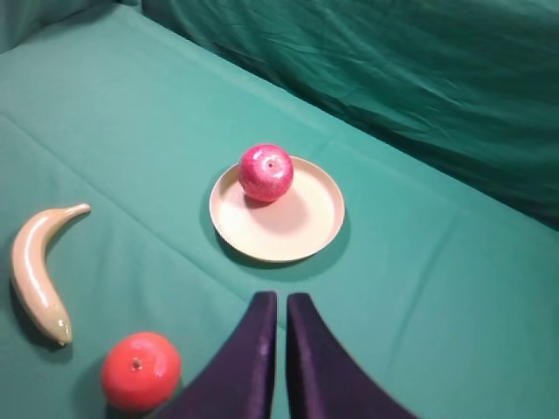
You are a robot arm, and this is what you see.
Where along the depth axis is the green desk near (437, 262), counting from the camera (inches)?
22.1 in
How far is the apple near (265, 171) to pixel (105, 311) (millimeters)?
251 mm
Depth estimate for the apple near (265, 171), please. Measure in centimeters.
54.3 cm
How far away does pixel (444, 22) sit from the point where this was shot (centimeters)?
56.1 cm
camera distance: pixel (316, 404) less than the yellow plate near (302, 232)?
Yep
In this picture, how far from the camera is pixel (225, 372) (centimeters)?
7.9 cm
